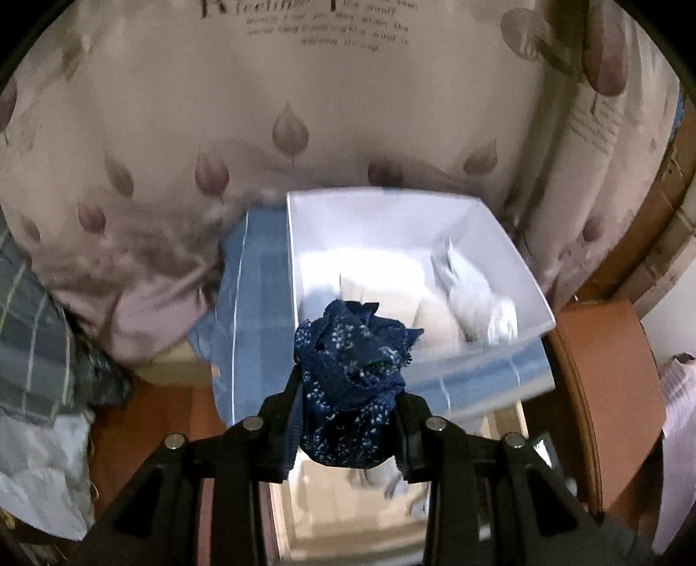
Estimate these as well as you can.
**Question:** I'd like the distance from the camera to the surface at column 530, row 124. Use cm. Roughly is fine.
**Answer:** 27 centimeters from the camera.

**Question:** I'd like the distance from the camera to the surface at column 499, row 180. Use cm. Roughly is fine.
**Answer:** 39 centimeters from the camera.

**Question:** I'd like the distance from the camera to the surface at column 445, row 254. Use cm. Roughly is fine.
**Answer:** 40 centimeters from the camera.

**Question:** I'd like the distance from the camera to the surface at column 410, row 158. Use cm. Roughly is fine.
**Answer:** 36 centimeters from the camera.

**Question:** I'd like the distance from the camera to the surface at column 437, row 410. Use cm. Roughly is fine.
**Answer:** 30 centimeters from the camera.

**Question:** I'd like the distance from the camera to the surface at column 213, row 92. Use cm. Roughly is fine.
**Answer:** 24 centimeters from the camera.

